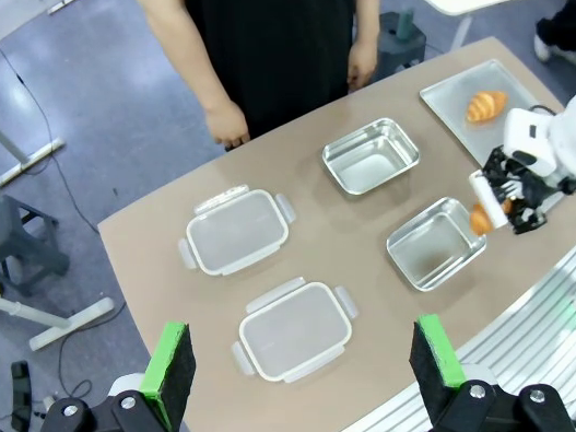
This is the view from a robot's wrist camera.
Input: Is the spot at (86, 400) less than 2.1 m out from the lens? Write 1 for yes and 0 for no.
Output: 1
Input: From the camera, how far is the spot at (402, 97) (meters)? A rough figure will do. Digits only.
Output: 0.9
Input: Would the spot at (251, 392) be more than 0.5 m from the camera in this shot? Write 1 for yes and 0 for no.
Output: 1
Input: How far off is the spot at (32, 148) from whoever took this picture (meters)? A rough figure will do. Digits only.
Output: 2.0
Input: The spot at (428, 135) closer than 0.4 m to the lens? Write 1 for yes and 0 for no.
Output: 0
